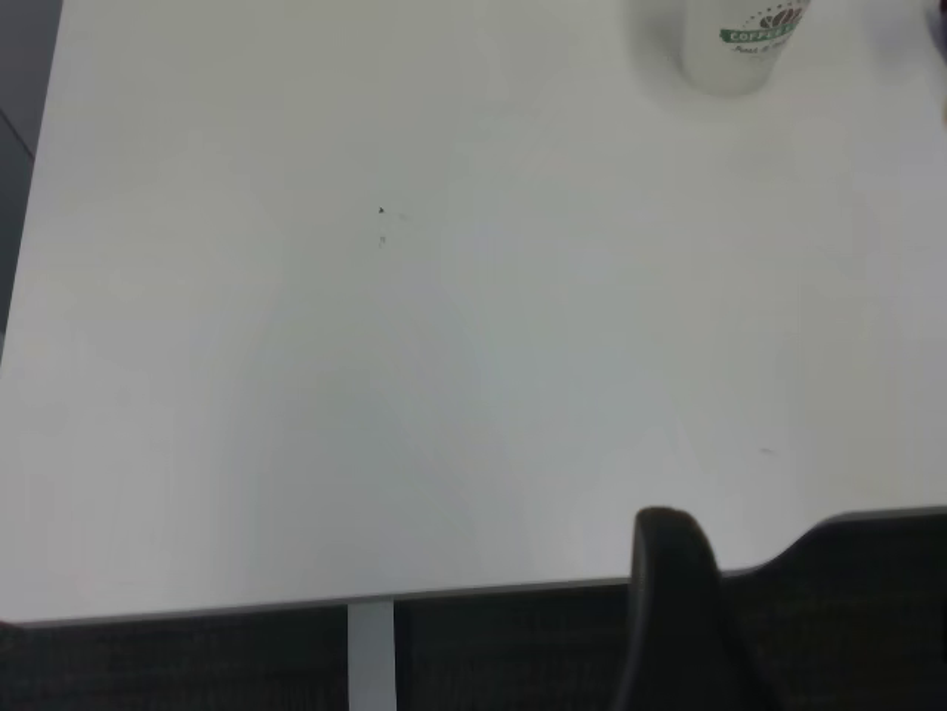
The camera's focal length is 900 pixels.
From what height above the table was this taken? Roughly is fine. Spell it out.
Forty-seven centimetres
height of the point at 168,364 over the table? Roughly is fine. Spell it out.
Zero centimetres
